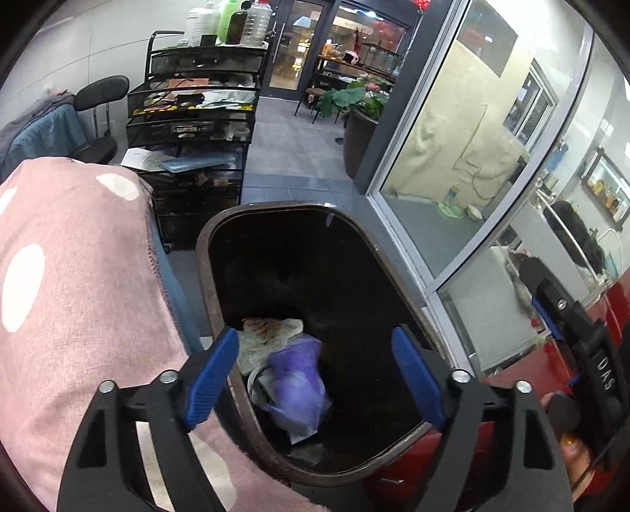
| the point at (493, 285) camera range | 33.8 inches |
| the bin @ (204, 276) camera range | 7.9 inches |
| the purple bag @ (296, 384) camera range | 13.8 inches |
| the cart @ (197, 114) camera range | 17.2 inches |
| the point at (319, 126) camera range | 109.6 inches |
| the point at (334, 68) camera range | 116.2 inches |
